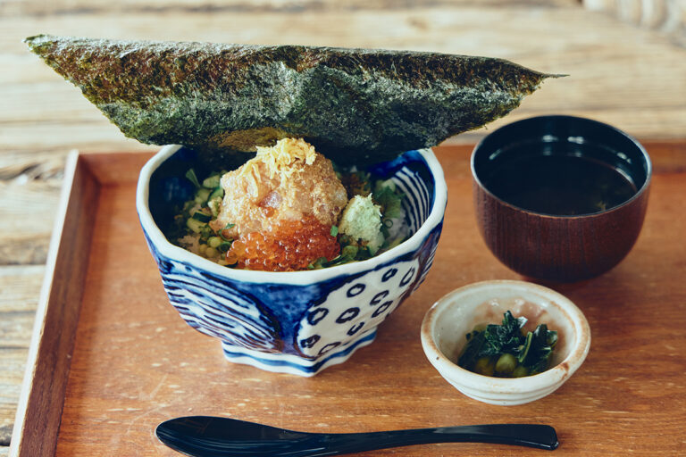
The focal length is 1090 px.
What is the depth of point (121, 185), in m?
0.744
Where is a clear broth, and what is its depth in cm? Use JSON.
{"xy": [560, 185], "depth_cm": 64.0}
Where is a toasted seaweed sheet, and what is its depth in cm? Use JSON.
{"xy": [286, 92], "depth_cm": 55.0}
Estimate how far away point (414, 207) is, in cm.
60.1
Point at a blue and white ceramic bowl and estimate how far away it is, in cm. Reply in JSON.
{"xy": [291, 298], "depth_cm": 51.8}
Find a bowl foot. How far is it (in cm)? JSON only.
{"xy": [295, 360], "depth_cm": 58.8}
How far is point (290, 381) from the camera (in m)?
0.594
